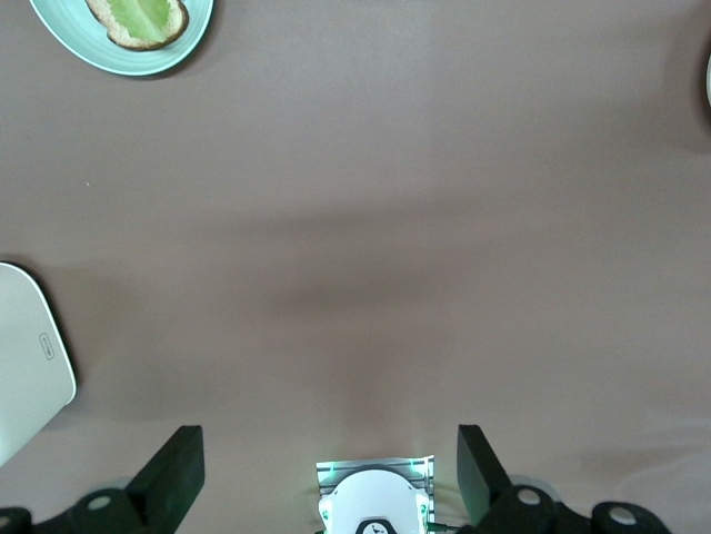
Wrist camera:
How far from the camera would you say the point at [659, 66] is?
I'd say 513 mm.
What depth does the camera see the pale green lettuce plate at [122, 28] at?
473 mm, roughly.
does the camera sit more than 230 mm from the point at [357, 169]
yes
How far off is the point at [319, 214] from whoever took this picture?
566 mm or so.
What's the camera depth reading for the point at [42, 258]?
The point at [42, 258] sits about 579 mm away.
